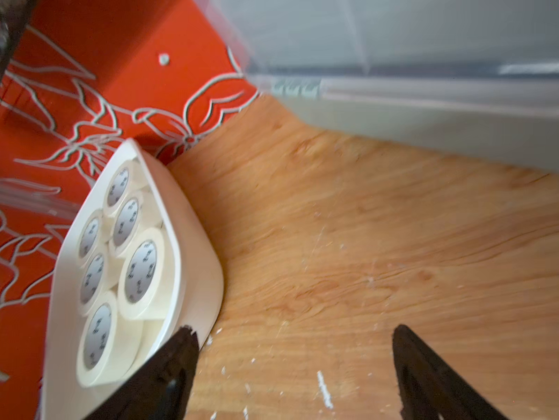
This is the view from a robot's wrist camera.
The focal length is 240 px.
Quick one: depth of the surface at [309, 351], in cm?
24.1

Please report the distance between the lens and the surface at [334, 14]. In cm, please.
14.2

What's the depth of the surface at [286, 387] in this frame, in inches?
9.7

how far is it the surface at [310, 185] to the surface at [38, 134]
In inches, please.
23.9

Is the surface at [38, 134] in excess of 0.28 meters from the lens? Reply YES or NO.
YES

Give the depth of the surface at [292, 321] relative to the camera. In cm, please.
26.3

